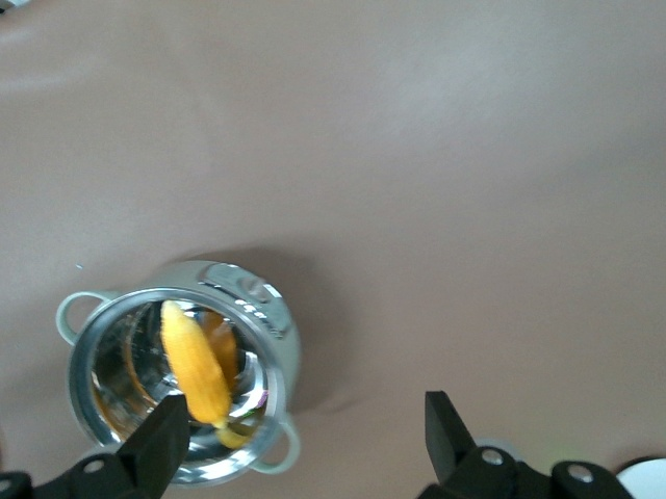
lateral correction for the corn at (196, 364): left
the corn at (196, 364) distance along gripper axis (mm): 282
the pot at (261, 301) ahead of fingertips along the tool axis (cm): 28
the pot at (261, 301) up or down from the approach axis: down
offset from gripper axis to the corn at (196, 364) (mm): left by 144 and down by 102
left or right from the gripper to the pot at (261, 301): left
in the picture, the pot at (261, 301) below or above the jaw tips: above
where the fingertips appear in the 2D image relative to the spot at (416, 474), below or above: above
